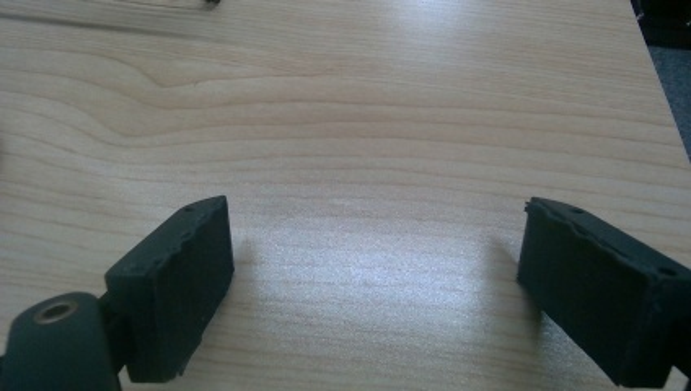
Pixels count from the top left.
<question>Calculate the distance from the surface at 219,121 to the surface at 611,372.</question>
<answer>approximately 13.0 cm</answer>
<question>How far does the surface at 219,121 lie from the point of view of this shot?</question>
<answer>approximately 12.9 cm</answer>
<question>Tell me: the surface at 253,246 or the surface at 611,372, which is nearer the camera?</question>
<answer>the surface at 611,372</answer>
